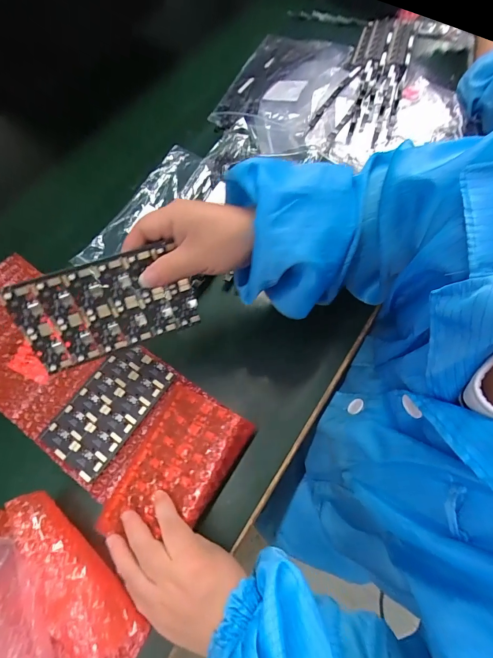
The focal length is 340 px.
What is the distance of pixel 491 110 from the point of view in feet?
1.554

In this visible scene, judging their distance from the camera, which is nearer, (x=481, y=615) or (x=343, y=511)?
(x=481, y=615)

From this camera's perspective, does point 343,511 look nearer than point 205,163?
Yes

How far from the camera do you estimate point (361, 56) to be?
1.789 feet

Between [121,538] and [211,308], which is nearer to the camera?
[121,538]

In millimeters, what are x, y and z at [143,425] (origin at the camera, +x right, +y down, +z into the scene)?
(-109, 101, 356)

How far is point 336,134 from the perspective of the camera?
1.565 feet

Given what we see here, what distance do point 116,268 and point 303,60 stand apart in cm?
54.6

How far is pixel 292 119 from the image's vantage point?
499mm

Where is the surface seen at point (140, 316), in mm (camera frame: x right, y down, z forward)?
(-88, -10, 283)

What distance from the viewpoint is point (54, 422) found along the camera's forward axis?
35.8cm

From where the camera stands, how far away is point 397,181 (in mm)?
262

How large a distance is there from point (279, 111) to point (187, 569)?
0.571 m

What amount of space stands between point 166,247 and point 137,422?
0.194 m

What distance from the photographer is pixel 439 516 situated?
0.700 feet

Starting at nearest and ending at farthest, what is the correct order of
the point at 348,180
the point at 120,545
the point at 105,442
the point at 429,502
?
1. the point at 429,502
2. the point at 348,180
3. the point at 120,545
4. the point at 105,442

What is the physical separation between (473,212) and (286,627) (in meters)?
0.294

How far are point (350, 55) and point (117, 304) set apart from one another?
0.573m

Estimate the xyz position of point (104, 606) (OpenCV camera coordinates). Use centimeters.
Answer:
(-11.3, 22.0, 26.9)

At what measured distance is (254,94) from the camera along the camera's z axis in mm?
525

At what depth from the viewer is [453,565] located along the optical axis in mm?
188

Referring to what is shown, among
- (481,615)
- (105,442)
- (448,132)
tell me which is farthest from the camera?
(448,132)

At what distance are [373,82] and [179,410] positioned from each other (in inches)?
21.81
